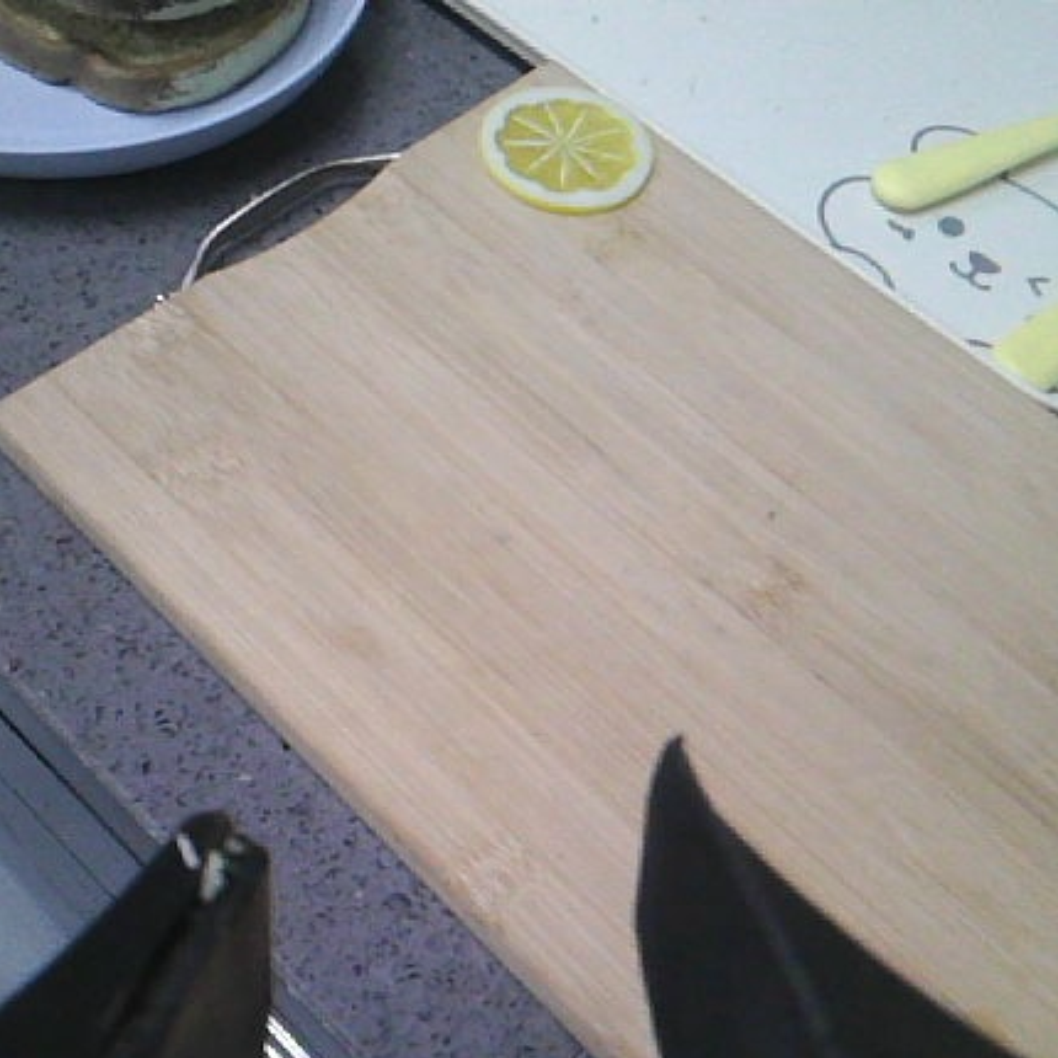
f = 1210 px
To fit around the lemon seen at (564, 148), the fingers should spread 59mm.
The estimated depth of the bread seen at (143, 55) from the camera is 410mm.
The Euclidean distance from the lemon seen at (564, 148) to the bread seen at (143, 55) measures 145mm.
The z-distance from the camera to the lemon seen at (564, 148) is 408mm.
